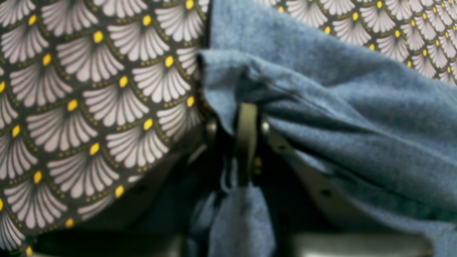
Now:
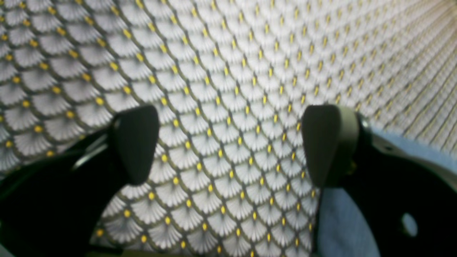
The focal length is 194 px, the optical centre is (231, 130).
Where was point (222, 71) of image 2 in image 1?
out of view
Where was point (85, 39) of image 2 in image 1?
out of view
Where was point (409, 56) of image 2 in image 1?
out of view
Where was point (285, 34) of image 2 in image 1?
out of view
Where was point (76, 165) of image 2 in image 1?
on the gripper
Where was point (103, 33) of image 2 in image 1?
out of view
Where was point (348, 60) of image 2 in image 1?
out of view
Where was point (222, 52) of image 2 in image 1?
out of view
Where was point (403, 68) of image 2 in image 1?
out of view
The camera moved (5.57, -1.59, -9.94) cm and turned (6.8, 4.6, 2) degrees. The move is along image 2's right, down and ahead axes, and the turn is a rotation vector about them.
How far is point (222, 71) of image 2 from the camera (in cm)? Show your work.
In image 1: out of view, so can't triangulate
Depth ~ 23.9 cm
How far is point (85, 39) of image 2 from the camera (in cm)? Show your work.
In image 1: out of view, so can't triangulate
Depth ~ 20.2 cm
